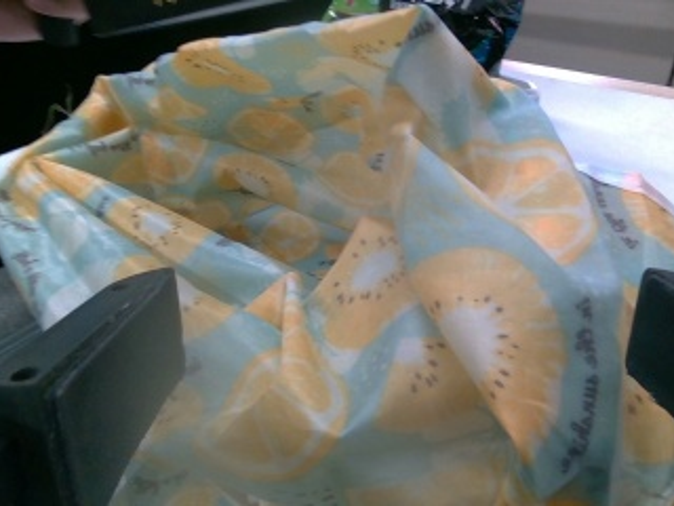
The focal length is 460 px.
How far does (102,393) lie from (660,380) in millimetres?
91

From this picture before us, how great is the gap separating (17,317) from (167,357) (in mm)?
1643

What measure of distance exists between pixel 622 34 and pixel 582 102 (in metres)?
1.156

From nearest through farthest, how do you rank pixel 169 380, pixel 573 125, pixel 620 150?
pixel 169 380 < pixel 620 150 < pixel 573 125

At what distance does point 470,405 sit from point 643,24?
156.2 centimetres

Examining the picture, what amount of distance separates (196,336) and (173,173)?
0.494 feet

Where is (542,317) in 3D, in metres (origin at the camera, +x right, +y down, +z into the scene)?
(0.043, 0.014, 0.094)

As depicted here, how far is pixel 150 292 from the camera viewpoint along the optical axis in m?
0.080

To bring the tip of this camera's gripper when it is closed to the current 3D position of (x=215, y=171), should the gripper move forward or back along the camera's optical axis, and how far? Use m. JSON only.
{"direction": "forward", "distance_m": 0.114}

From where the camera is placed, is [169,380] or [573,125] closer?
[169,380]

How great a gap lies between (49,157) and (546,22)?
62.83 inches

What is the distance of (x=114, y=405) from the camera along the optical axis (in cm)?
6.7

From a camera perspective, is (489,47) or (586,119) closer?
(489,47)

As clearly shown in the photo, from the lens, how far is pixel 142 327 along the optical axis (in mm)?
75

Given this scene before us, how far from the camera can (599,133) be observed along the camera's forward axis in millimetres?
375

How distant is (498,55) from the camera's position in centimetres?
36.3

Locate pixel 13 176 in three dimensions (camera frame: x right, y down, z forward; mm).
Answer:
(-148, -35, 216)

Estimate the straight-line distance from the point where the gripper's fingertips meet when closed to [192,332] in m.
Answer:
0.053

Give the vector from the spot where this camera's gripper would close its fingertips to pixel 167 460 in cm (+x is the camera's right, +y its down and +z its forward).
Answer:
(-5.2, 3.9, -1.1)

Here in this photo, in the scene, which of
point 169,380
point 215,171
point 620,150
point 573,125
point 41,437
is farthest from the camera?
point 573,125

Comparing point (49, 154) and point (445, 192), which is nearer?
point (445, 192)

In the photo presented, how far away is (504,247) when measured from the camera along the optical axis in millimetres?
89

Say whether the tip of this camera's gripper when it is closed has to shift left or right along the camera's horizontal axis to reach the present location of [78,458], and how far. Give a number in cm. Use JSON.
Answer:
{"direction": "left", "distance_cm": 4.7}

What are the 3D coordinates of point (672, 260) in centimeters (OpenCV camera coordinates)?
(8.1, 0.2, 10.6)

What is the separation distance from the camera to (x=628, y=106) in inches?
15.93

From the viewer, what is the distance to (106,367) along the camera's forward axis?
64 millimetres

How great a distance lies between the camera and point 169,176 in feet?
0.786
